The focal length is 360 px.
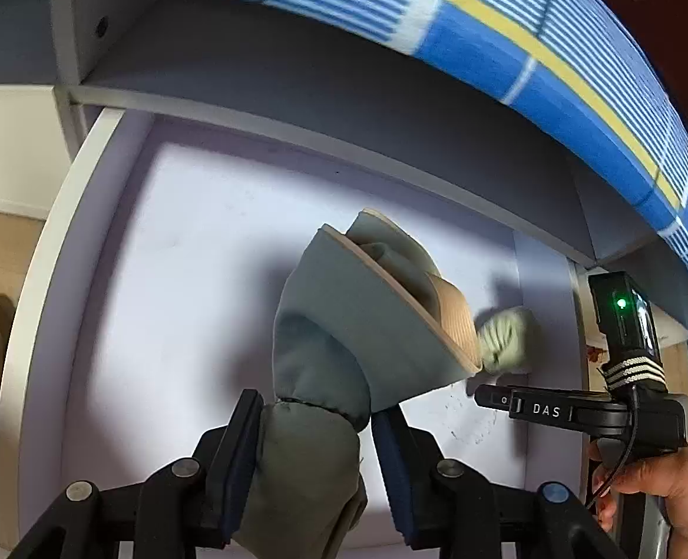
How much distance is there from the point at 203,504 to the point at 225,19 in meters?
0.312

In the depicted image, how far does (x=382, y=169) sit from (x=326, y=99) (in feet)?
0.208

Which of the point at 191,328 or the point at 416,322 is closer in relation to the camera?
the point at 416,322

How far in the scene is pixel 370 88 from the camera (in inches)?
10.01

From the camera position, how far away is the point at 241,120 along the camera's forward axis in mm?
206

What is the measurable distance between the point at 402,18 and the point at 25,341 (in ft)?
0.670

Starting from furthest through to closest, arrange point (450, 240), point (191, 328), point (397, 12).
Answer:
point (450, 240), point (191, 328), point (397, 12)

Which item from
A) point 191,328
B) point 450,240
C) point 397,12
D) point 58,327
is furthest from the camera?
point 450,240

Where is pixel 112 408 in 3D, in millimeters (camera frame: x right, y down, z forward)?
(-150, 83, 191)

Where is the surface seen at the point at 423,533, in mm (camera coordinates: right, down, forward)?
(18, 53, 62)

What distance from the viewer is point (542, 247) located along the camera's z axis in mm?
371

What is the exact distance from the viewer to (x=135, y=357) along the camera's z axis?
0.685ft

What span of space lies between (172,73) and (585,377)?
424mm

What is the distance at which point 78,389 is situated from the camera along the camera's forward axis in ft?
0.604

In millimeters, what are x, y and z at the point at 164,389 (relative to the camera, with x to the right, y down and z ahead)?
(-118, 72, 210)

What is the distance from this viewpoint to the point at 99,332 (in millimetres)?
203

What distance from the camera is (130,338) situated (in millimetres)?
211

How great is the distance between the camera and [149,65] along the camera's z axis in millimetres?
183

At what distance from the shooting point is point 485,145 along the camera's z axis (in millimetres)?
291

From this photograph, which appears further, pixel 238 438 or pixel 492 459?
pixel 492 459

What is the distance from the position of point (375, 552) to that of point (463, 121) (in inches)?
14.12

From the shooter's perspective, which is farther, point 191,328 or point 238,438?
point 191,328

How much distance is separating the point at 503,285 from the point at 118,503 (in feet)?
1.297
